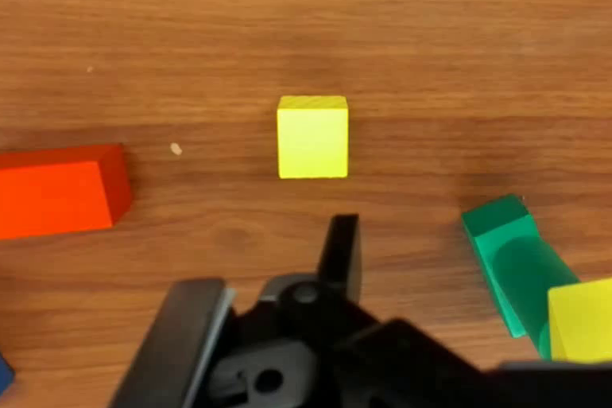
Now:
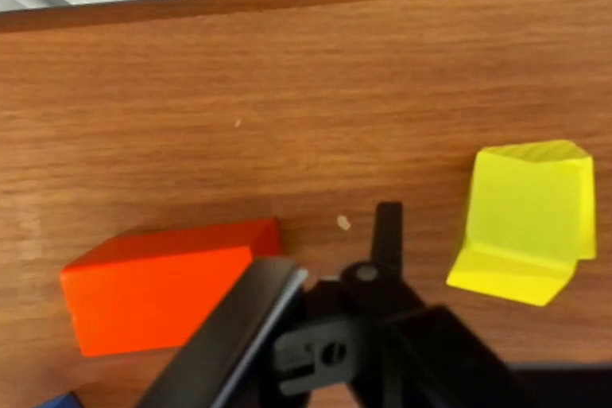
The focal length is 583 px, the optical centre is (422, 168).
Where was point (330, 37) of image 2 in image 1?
[164, 8]
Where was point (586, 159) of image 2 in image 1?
[342, 109]
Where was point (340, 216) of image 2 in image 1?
[173, 144]
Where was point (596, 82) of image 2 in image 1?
[363, 55]
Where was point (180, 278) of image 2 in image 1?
[42, 183]
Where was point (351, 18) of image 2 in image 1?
out of view
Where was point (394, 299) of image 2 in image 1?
on the gripper
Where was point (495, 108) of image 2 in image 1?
[291, 69]
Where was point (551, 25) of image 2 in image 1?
[330, 13]
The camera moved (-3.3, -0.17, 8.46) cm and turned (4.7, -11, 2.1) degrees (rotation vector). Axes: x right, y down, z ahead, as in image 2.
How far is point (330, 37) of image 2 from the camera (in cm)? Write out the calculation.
In image 1: (164, 8)
Lens distortion: small
Without the rotation = (164, 8) rotated by (-4.7, 11, -2.1) degrees = (288, 74)
Disparity in x = 288 − 330 = -42 px
Pixels from centre = 288 − 422 = -134 px
Depth = (focal length × move right − pixels from centre × move ahead) / disparity = (583 × (-3.3) − (-134) × 8.46) / (-42) = (-1923.9 − (-1133.64)) / (-42) = -790.26 / (-42) = 18.8 cm
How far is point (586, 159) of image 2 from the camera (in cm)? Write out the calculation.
In image 1: (342, 109)
Lens distortion: small
Without the rotation = (342, 109) rotated by (-4.7, 11, -2.1) degrees = (453, 158)
Disparity in x = 453 − 586 = -133 px
Pixels from centre = 453 − 422 = 31 px
Depth = (focal length × move right − pixels from centre × move ahead) / disparity = (583 × (-3.3) − 31 × 8.46) / (-133) = (-1923.9 − 262.26) / (-133) = -2186.16 / (-133) = 16.4 cm
